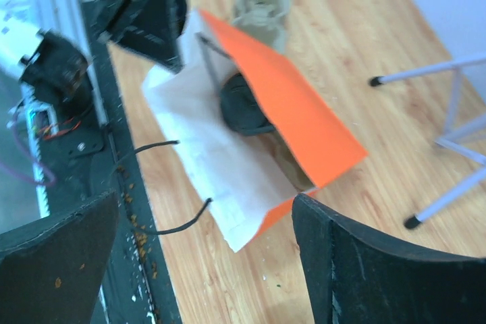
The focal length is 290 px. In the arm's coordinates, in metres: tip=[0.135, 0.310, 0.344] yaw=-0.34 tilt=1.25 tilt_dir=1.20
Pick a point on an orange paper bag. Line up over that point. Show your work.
Orange paper bag: at (234, 171)
Going straight down, the gripper lands at: (195, 247)
Offset right in the picture ≈ 0.047 m
Offset up in the picture ≈ 0.087 m
Picture right, in the arm's axes = (cos(yaw), sin(yaw)) = (cos(-0.34), sin(-0.34)) = (0.943, -0.333)
Picture up, in the arm's axes = (-sin(yaw), cos(yaw)) = (0.333, 0.943)
Move = offset right × picture right + offset up × picture up = 0.047 × (0.943, -0.333) + 0.087 × (0.333, 0.943) = (0.073, 0.066) m
Target = tip + move = (0.135, 0.310) + (0.073, 0.066) = (0.208, 0.376) m
Distance to move = √(0.073² + 0.066²) = 0.098 m
Lined up before the move (within 0.02 m)? 0.098 ≥ 0.02, so no
